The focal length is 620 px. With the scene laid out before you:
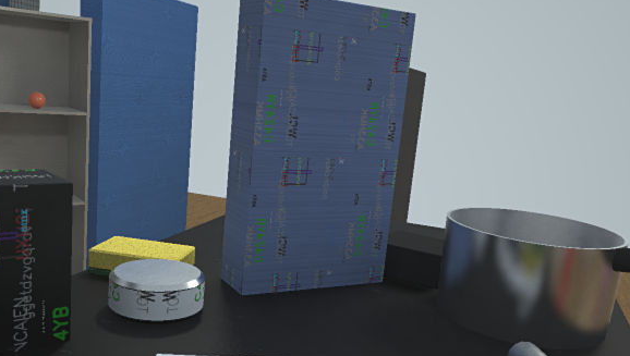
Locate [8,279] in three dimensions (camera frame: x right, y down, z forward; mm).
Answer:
(-221, 73, 438)

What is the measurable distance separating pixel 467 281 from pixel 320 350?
167mm

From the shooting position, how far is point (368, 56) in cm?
64.3

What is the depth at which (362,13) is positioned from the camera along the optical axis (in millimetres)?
631

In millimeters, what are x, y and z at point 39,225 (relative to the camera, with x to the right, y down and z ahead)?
(-201, 35, 447)

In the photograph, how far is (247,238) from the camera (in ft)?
1.999

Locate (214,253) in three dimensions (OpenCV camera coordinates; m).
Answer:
(-0.124, 0.092, 0.758)

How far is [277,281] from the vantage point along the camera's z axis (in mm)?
635

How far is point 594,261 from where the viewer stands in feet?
1.817

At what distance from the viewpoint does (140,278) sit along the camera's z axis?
1.756 ft

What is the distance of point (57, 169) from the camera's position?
5.461 feet

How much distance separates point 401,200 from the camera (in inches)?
103.27

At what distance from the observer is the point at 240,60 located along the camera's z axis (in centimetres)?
62.1
